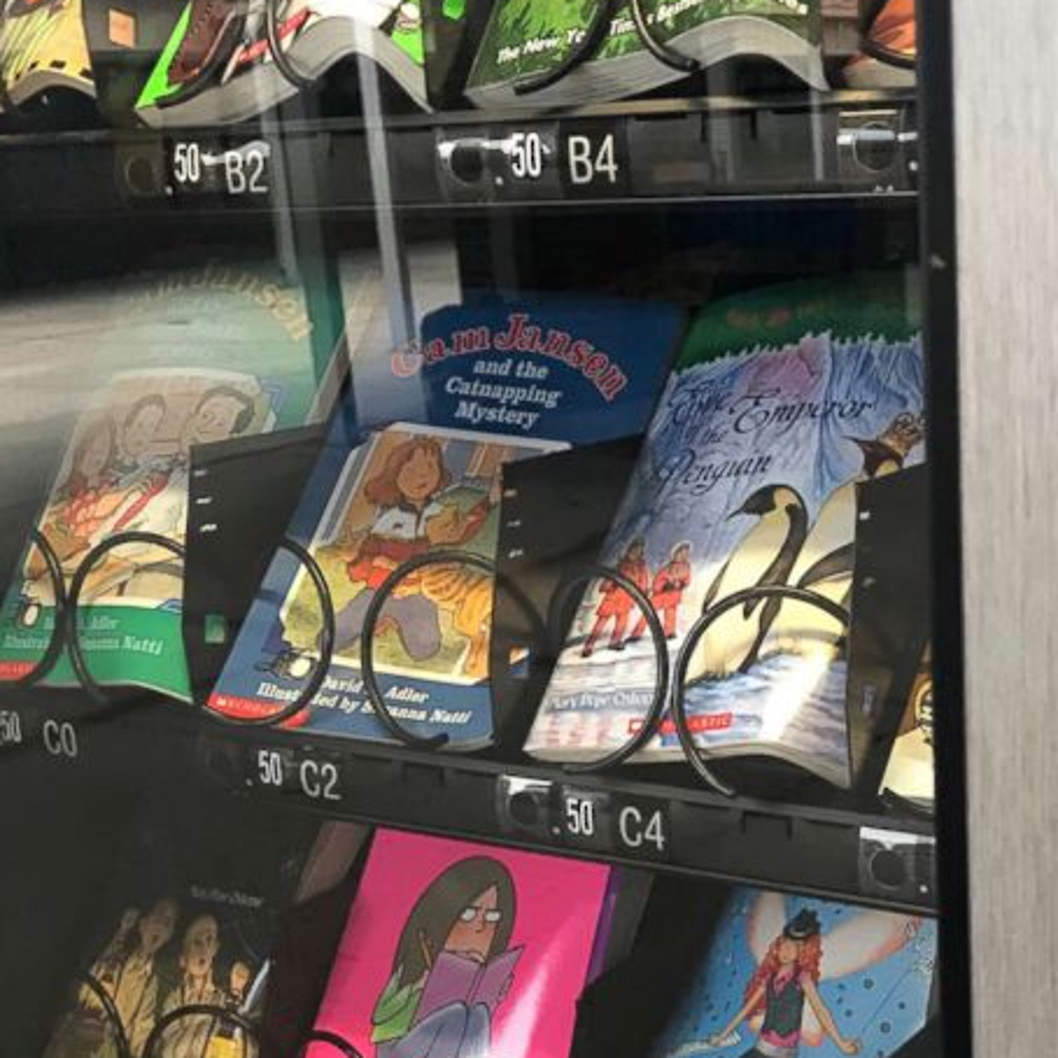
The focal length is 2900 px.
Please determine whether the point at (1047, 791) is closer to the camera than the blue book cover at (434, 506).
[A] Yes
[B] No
A
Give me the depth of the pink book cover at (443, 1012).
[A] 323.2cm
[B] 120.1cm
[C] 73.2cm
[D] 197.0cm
B
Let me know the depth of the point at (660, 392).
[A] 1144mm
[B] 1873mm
A
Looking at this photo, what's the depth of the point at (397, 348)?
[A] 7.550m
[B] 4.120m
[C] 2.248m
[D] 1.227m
D
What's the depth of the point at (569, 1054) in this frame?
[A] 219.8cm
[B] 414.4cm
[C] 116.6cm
C
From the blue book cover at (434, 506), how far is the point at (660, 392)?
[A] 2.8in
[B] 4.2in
B
